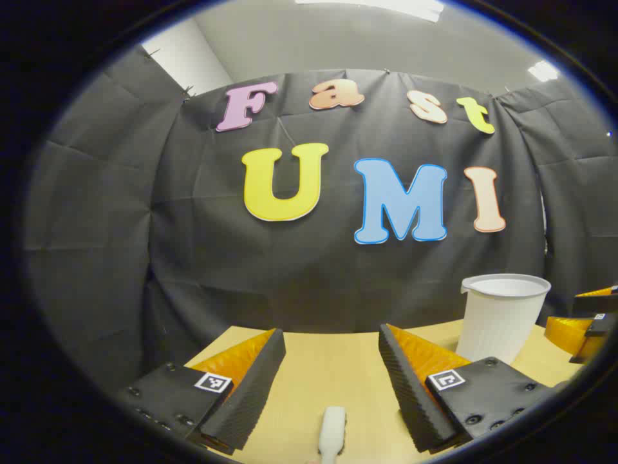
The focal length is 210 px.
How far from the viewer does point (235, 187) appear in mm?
625

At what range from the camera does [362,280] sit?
0.576 meters

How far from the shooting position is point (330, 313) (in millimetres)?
585

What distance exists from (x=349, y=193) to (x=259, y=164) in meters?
0.303

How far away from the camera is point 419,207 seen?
549 millimetres

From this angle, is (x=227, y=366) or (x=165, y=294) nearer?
(x=227, y=366)

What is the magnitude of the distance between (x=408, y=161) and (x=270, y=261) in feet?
1.835

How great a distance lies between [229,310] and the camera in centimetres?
62.5

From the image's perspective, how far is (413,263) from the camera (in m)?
0.561

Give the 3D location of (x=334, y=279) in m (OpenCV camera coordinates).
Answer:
(0.073, 0.158, 0.586)

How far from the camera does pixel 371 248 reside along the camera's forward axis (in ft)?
1.882

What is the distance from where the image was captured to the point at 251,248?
61.4 cm

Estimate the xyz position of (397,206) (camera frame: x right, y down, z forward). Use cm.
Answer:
(25.6, -8.5, 55.4)

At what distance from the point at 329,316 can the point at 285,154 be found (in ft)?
1.948

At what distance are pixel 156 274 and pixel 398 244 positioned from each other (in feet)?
2.961

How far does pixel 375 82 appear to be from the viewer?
1.947 ft

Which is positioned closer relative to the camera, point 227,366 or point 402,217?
point 227,366

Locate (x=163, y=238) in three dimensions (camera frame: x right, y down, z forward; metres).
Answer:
(-0.564, 0.026, 0.649)

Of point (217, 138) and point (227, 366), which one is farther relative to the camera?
point (217, 138)

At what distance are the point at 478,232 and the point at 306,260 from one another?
592 millimetres

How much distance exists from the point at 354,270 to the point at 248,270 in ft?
1.060
